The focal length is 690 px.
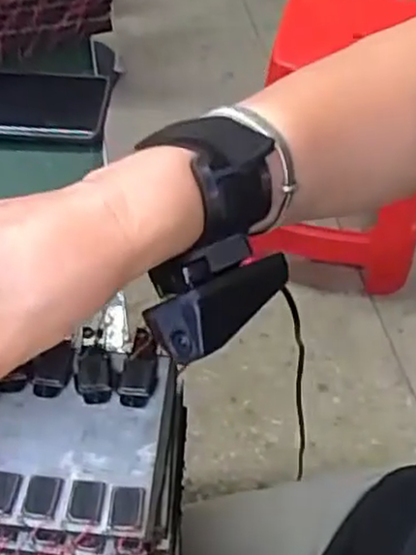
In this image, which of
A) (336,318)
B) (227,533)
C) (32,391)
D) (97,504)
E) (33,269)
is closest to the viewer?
(33,269)

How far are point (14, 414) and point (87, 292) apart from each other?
7.7 cm

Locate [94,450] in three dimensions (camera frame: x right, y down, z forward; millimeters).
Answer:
(-46, 69, 274)

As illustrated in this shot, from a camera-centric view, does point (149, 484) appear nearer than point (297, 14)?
Yes

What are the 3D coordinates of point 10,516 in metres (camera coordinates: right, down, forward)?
(-0.074, 0.089, 0.255)

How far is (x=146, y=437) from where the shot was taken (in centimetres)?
27.7

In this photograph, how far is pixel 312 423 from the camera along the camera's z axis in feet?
3.778

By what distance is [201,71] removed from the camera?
1773mm

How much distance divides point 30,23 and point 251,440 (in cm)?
77.3

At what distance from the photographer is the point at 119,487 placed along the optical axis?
0.262 metres

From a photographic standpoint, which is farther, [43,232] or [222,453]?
[222,453]

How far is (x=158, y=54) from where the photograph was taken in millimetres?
1734

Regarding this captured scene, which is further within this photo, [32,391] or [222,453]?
[222,453]

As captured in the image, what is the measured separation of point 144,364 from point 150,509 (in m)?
0.063

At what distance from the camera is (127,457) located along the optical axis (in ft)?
0.894

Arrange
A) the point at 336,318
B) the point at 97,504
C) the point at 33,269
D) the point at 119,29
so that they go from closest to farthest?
1. the point at 33,269
2. the point at 97,504
3. the point at 336,318
4. the point at 119,29

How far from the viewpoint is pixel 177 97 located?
1.723 meters

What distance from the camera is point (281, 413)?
115.9 cm

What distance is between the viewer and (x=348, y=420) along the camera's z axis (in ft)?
3.787

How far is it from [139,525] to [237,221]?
0.403ft

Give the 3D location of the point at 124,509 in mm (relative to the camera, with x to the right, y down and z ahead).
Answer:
(-32, 88, 259)

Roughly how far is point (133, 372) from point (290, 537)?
0.254 metres

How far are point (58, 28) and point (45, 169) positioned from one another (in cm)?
14.0
